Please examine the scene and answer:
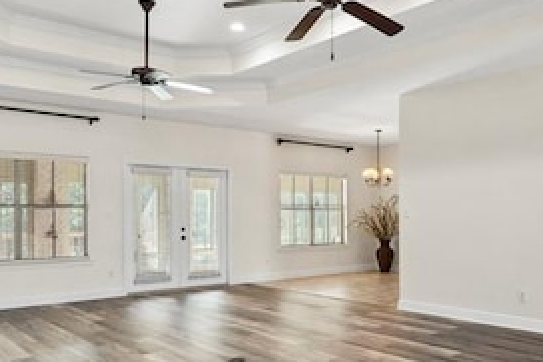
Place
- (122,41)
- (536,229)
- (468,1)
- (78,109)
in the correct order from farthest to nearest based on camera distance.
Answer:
(78,109), (122,41), (536,229), (468,1)

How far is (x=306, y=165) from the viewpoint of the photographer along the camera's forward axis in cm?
1062

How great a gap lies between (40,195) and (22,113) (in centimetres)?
110

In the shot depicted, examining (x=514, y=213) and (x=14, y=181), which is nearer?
(x=514, y=213)

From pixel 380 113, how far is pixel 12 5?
493 centimetres

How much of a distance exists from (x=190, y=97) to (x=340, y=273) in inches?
196

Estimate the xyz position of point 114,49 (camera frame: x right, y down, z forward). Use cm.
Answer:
(-180, -153, 668)

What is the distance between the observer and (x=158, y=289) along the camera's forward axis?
8689 millimetres

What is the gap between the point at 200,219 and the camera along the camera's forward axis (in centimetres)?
929

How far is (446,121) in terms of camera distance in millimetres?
6390

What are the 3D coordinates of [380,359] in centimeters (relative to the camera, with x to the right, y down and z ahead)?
(93, 151, 451)

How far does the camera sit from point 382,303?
7.30 metres

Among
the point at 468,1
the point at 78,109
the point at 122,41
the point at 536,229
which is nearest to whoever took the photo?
the point at 468,1

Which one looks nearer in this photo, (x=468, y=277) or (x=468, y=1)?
(x=468, y=1)

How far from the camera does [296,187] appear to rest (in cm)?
1054

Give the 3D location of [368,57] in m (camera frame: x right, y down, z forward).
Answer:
(1.11, -1.38, 6.16)

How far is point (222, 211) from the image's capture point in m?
9.44

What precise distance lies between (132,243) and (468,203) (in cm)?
495

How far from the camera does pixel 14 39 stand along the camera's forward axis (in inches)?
238

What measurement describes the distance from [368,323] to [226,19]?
358 cm

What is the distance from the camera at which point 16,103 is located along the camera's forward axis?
7.40 metres

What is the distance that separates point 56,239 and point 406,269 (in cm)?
475

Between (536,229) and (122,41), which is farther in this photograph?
(122,41)
